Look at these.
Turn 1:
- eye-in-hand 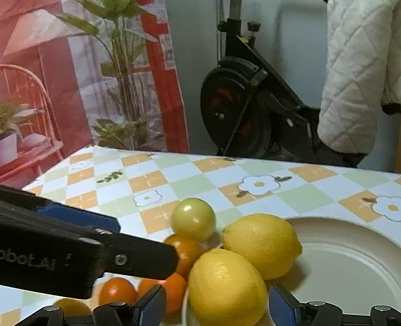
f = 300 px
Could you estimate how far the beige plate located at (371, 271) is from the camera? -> 21.4 cm from the camera.
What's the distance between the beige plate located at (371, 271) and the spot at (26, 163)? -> Close to 100.6 cm.
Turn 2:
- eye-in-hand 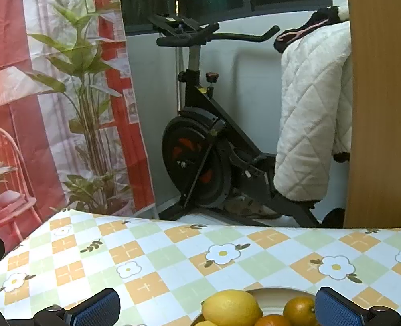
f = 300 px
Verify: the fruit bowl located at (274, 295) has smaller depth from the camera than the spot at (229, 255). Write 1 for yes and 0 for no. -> 1
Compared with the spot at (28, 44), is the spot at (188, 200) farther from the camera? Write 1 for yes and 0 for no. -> 1
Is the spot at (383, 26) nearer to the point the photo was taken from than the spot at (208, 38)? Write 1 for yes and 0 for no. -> 1
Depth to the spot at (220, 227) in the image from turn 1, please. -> 32.6 cm from the camera.
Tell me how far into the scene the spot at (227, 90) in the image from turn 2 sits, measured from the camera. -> Roughly 150.3 cm from the viewpoint.
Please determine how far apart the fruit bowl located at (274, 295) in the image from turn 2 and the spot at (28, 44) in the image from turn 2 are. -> Around 102.1 cm, point to point.
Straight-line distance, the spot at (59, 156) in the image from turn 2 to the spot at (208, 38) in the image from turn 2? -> approx 76.1 cm
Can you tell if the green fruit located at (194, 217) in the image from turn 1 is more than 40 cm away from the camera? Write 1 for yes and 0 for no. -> 0
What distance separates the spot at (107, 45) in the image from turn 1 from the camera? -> The camera is 95.8 cm from the spot at (107, 45) in the image from turn 1.
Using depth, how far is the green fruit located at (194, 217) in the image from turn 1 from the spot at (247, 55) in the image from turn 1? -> Straight line: 101.8 cm.
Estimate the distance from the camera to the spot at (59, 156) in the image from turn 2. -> The camera is 99.7 cm from the spot at (59, 156) in the image from turn 2.
